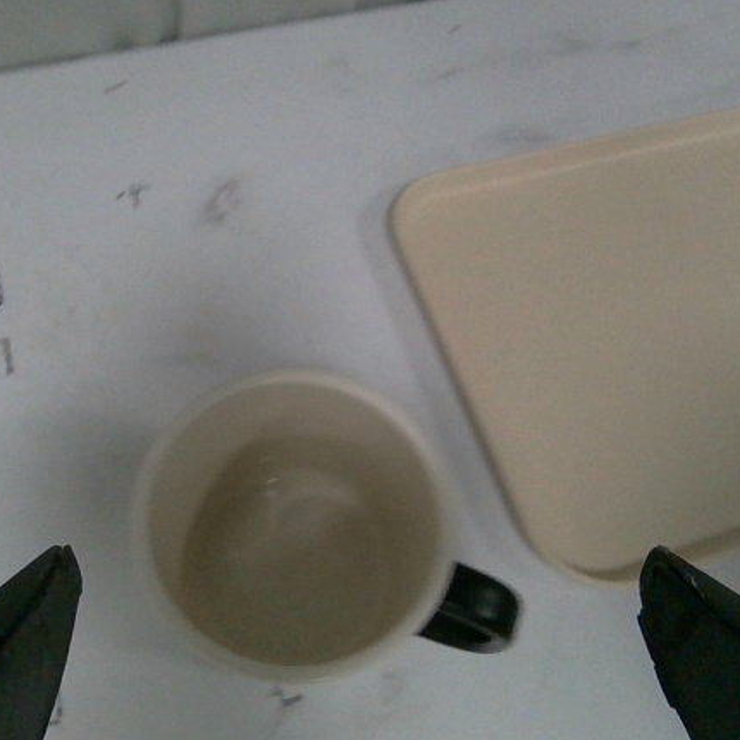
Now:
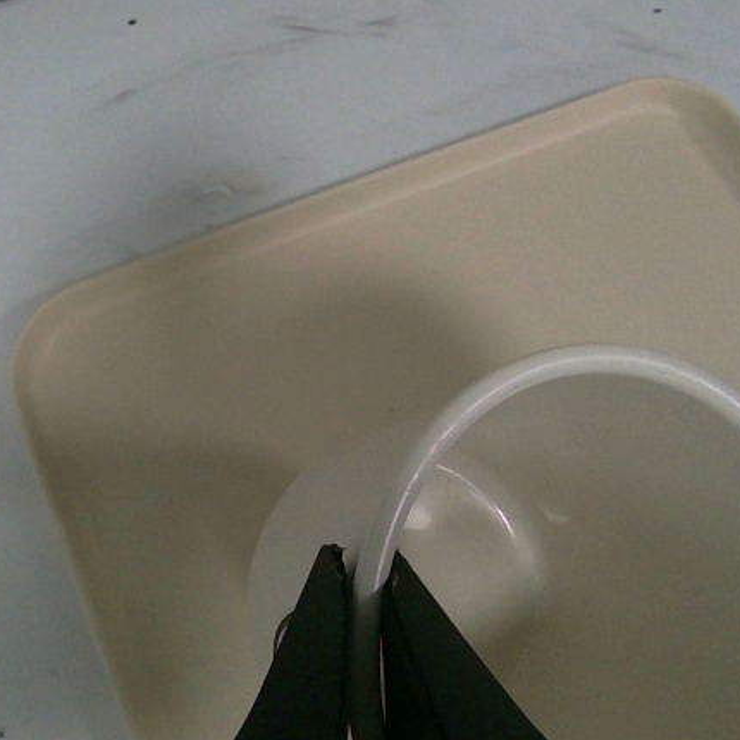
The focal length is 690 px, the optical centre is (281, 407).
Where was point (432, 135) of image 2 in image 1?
[669, 116]
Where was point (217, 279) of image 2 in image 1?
[520, 188]
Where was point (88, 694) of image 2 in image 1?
[438, 420]
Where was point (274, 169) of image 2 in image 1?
[556, 127]
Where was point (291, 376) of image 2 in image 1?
[572, 251]
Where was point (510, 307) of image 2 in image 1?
[728, 228]
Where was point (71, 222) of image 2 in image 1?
[418, 144]
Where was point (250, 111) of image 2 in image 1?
[538, 89]
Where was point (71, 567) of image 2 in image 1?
[426, 344]
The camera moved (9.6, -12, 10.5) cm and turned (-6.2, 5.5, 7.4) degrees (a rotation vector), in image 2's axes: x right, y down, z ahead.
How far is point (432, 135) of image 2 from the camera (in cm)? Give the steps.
Match in image 1: (669, 116)
Lens distortion: small
With the camera's turn undone = (669, 116) rotated by (6.2, -5.5, -7.4) degrees = (560, -5)
Parallax in y = -5 - 135 = -140 px
Pixels from centre = -5 - 407 = -412 px
Depth = (focal length × move down - pixels from centre × move ahead) / parallax = (690 × (-12) - (-412) × 10.5) / (-140) = (-8280 - (-4326)) / (-140) = -3954 / (-140) = 28.2 cm
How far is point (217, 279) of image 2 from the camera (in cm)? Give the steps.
Match in image 1: (520, 188)
Lens distortion: small
With the camera's turn undone = (520, 188) rotated by (6.2, -5.5, -7.4) degrees = (422, 84)
Parallax in x = 422 - 217 = 205 px
Pixels from centre = 422 - 281 = 141 px
Depth = (focal length × move right - pixels from centre × move ahead) / parallax = (690 × 9.6 - 141 × 10.5) / 205 = (6624 - 1480.5) / 205 = 5143.5 / 205 = 25.1 cm
